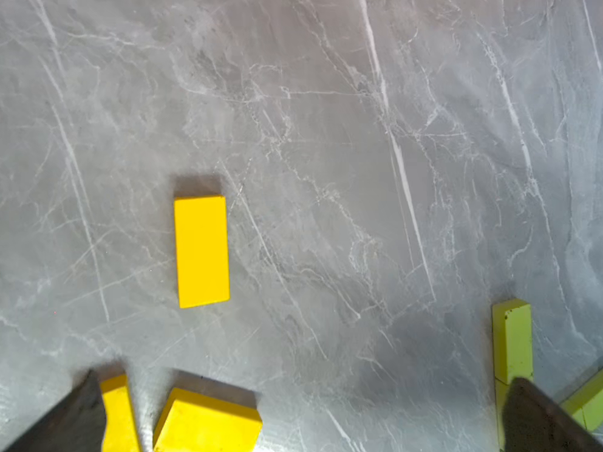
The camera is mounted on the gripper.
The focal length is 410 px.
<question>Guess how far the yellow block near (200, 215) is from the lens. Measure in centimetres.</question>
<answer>about 24cm</answer>
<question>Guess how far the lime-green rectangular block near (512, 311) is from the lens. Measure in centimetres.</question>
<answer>about 34cm</answer>
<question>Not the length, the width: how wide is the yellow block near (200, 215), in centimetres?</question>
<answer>about 3cm</answer>
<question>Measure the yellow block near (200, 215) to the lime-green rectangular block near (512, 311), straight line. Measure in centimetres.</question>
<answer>about 27cm</answer>
